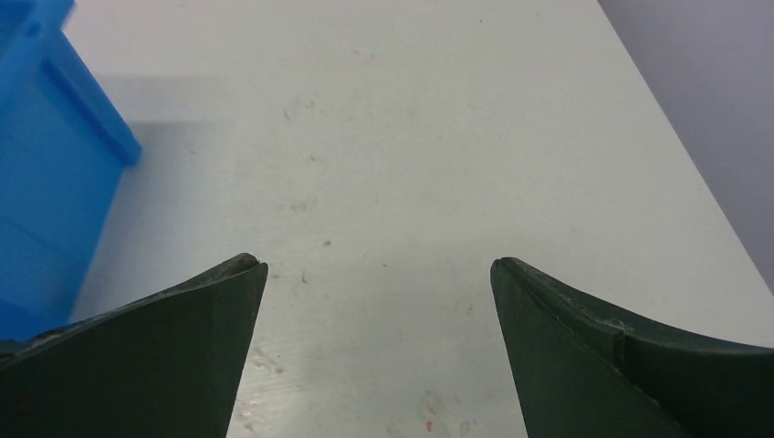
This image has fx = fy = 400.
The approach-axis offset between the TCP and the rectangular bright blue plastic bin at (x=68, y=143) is 0.100m.
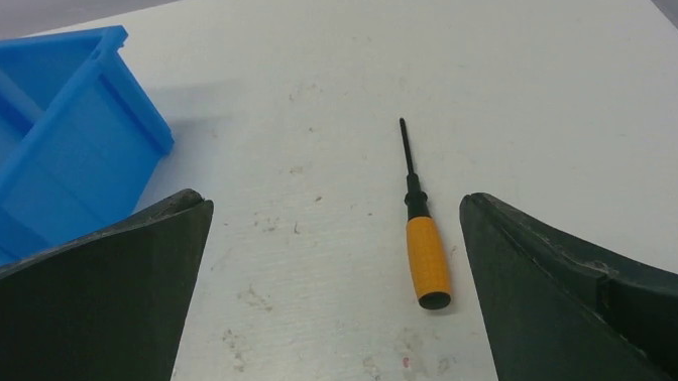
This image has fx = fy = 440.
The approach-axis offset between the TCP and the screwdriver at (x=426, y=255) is 0.036m.
